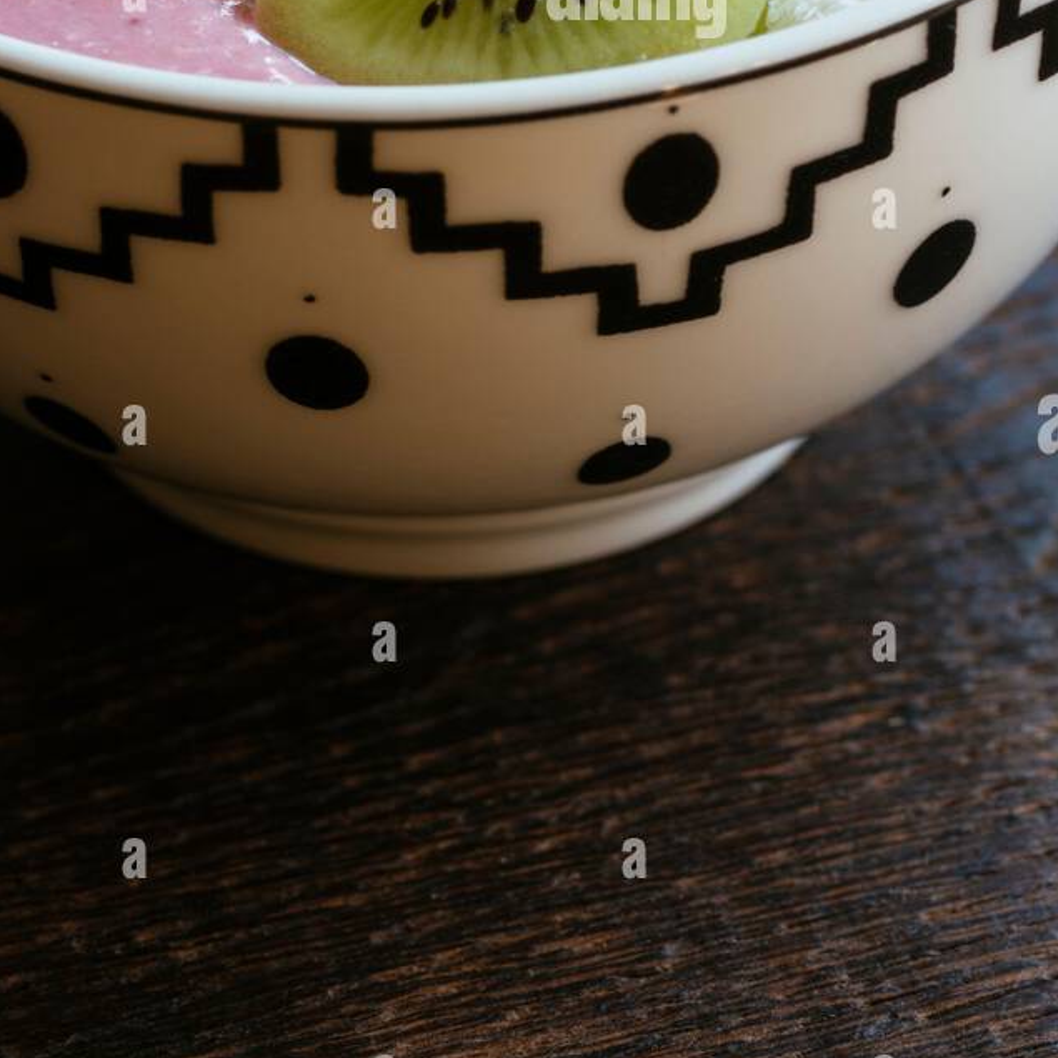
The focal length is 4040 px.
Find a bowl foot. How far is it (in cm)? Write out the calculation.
Position in the image: (467, 529)
Endpoints: (129, 487), (800, 445)
Size in pixels = √((800 - 129)² + (487 - 445)²) = 672 px
Actual size ≈ 6.2 cm
Distance = focal length × actual size / size in pixels = 4040 × 6.2 / 672 = 37.3 cm
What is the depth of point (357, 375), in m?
0.328
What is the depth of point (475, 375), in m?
0.329
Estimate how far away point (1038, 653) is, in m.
0.365
